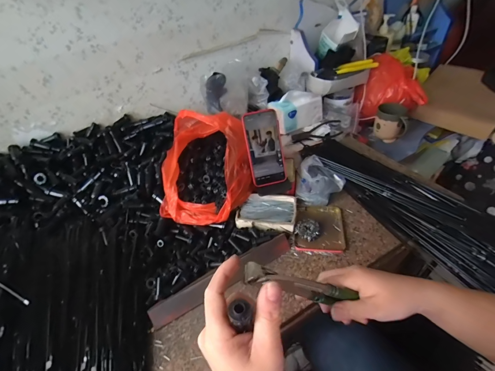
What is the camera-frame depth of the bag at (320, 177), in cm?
65.8
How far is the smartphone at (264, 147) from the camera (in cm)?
61.4
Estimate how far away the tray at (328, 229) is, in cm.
59.2
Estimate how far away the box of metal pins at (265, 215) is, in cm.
61.3
